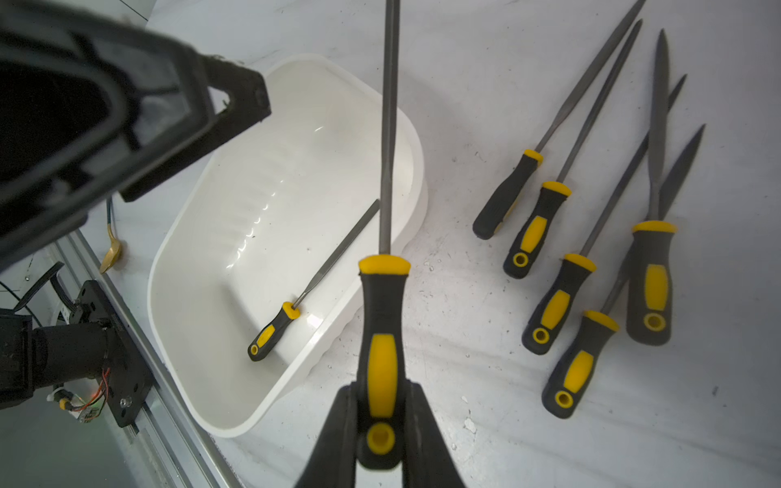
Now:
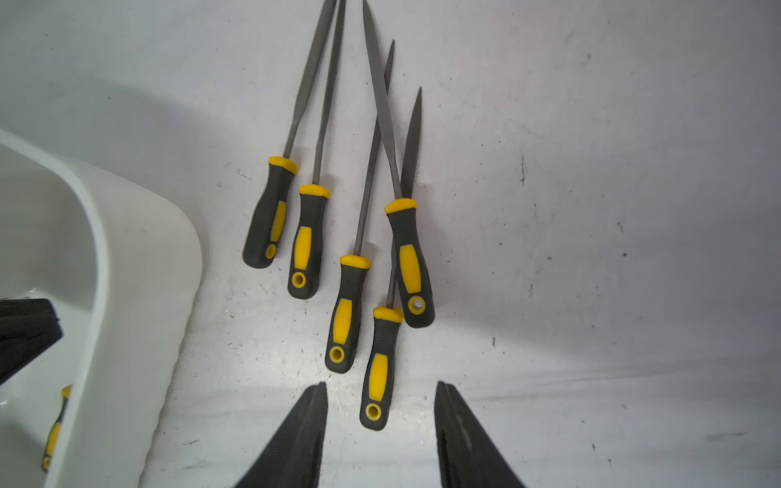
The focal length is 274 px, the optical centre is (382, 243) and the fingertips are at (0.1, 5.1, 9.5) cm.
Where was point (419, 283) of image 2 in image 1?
[663, 303]
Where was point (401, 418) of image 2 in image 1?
[578, 418]
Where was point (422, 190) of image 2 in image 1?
[674, 220]
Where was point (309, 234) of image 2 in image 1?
[543, 224]
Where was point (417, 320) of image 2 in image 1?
[647, 336]
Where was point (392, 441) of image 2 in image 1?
[560, 436]
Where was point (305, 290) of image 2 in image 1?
[524, 271]
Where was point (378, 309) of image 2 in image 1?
[592, 311]
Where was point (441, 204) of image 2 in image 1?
[693, 239]
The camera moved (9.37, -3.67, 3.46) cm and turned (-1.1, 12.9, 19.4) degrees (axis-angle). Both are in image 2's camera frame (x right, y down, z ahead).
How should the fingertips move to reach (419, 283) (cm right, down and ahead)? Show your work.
In image 1: (663, 303)
Lens distortion: small
With the camera's turn undone = (663, 303) rotated by (1.1, -12.9, -19.4) degrees = (561, 217)
Shift in x = 561 - 419 = 142 px
Pixels from centre = 561 - 382 = 179 px
Depth = (focal length · move right - pixels from centre · move ahead) / shift = (274 · 9.37 - 179 · 3.46) / 142 = (2567.38 - 619.34) / 142 = 1948.04 / 142 = 13.7 cm
Right of the camera = (x - centre x) · depth / focal length = (419 - 382) · 13.7 / 274 = 1.8 cm
Down from the camera = (y - centre y) · depth / focal length = (283 - 243) · 13.7 / 274 = 2.0 cm
From the fingertips = (right, down, depth) - fingertips = (1.8, 2.0, 13.7) - (0.1, 5.1, 9.5) = (1.7, -3.1, 4.2) cm
Between the fingers? no
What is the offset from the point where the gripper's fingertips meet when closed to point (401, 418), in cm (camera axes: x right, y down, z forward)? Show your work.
In image 1: (578, 418)
Lens distortion: small
With the camera's turn undone = (578, 418) rotated by (1.1, -12.9, -19.4) degrees = (533, 333)
Shift in x = 533 - 401 = 132 px
Pixels from centre = 533 - 382 = 151 px
Depth = (focal length · move right - pixels from centre · move ahead) / shift = (274 · 9.37 - 151 · 3.46) / 132 = (2567.38 - 522.46) / 132 = 2044.92 / 132 = 15.5 cm
Right of the camera ≈ 1.1 cm
Down from the camera ≈ 9.2 cm
From the fingertips = (right, down, depth) - fingertips = (1.1, 9.2, 15.5) - (0.1, 5.1, 9.5) = (1.0, 4.1, 6.0) cm
Between the fingers? no
